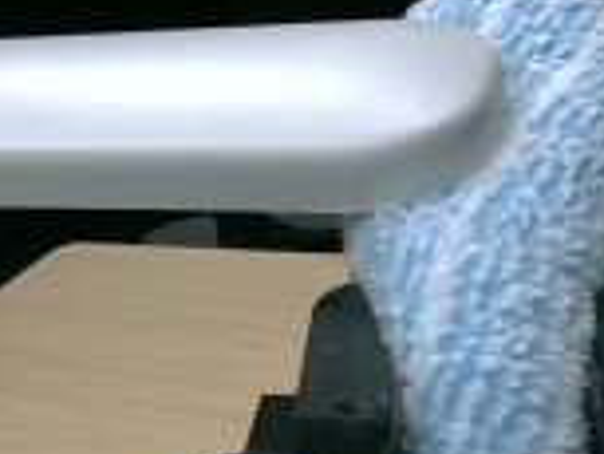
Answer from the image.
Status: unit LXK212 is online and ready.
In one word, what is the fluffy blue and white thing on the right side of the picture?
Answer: Fabric
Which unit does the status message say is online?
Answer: The unit that is online is LXK212.
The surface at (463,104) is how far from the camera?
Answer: 87mm
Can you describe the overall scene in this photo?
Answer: A smooth, rounded silver-white bar reaches in from the left and meets a fluffy light blue and white fabric on the right. Below it are a pale wood-grain surface and some dark black parts. The background is mostly black.
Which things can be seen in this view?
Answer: A rounded silver-white bar, a fluffy blue and white cloth, a pale wood-grain surface and some black parts are in view.
